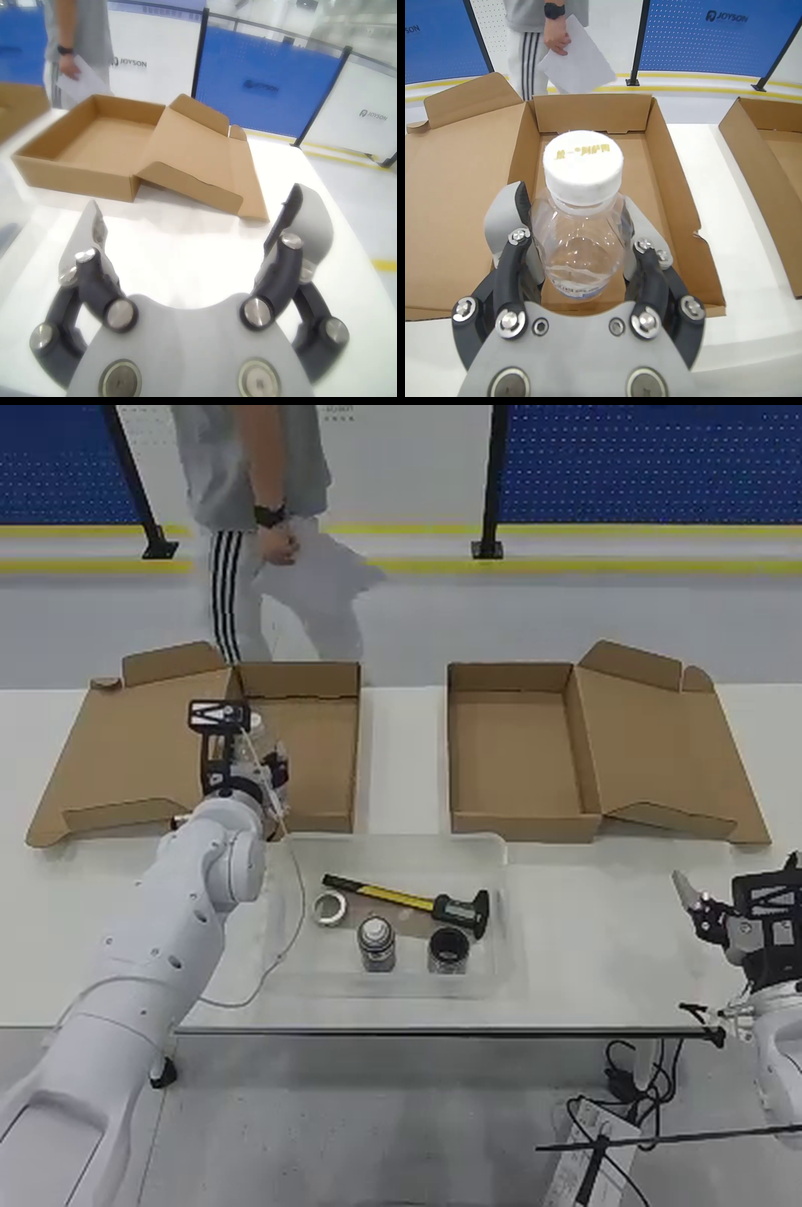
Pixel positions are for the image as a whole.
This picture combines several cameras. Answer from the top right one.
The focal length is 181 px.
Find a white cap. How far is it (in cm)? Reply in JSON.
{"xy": [583, 165], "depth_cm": 8.1}
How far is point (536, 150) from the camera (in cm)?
31.5
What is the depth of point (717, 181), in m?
0.293
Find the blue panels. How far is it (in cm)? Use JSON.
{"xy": [695, 41], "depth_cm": 161.1}
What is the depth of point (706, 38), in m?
1.578
